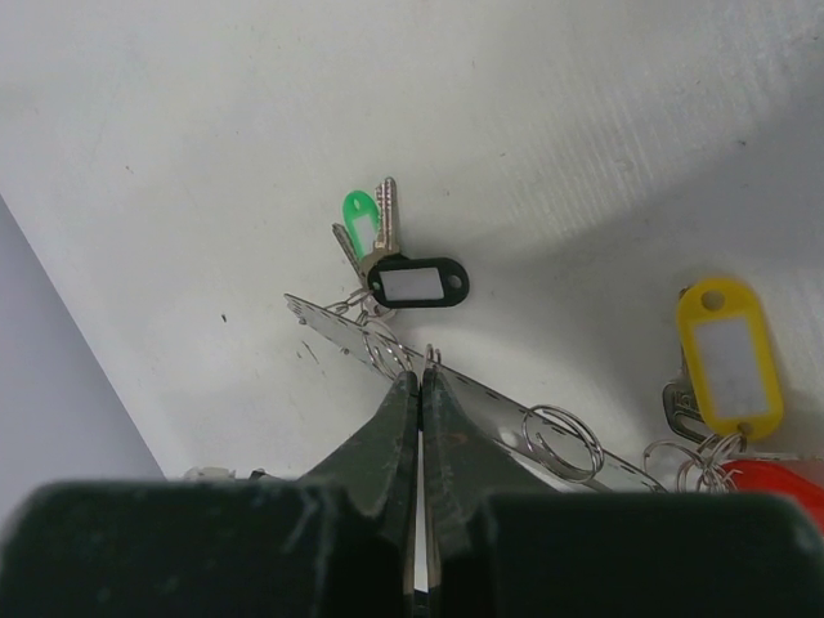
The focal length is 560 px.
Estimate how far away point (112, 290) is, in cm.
59.1
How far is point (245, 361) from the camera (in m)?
0.423
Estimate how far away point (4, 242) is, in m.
0.813
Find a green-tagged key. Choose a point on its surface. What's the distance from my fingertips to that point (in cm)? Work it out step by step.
Where the fingertips would meet: at (422, 380), depth ≈ 14.9 cm
Green-tagged key: at (359, 206), depth ≈ 24.8 cm
Forward = object depth - fingertip depth = 24.8 - 14.9 = 9.9 cm
Right of the fingertips ≈ -2.9 cm
Down from the fingertips ≈ -6.6 cm
Distance = √(forward² + right² + down²) = √(9.9² + (-2.9)² + (-6.6)²) = 12.2 cm
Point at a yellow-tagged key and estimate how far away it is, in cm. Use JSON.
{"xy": [720, 314], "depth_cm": 16.0}
